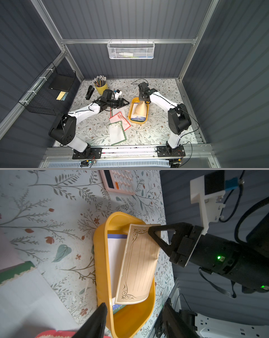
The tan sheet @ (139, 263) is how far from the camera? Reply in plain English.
Relative to the camera, the tan sheet @ (139, 263) sits at a depth of 8.6 inches.
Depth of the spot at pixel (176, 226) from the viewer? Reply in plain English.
As far as I can tell, the spot at pixel (176, 226) is 7.0 inches from the camera.
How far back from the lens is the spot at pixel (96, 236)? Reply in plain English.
From the viewpoint of this photo, the spot at pixel (96, 236) is 7.0 inches away.
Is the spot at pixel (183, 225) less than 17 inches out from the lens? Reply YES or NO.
YES
